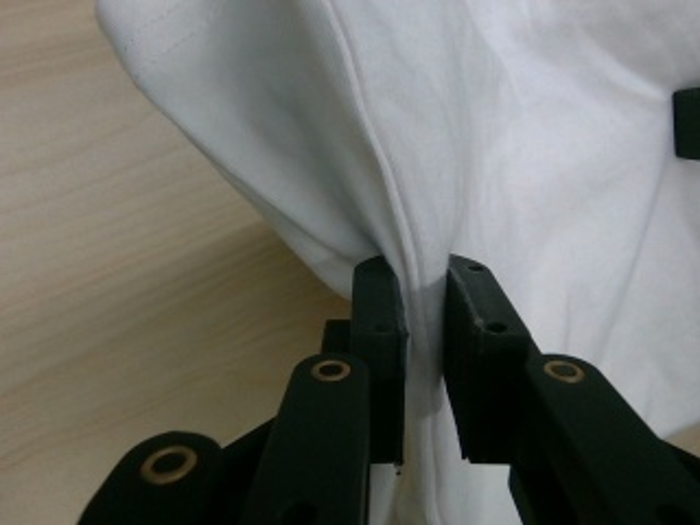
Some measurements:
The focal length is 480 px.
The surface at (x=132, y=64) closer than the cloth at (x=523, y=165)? yes
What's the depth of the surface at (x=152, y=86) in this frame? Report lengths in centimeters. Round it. 8 centimeters
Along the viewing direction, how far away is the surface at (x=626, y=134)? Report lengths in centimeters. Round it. 13 centimeters
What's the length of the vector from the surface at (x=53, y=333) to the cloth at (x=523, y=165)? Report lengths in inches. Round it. 7 inches
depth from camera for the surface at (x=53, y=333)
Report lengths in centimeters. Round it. 19 centimeters
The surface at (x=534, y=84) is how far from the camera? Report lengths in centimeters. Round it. 11 centimeters
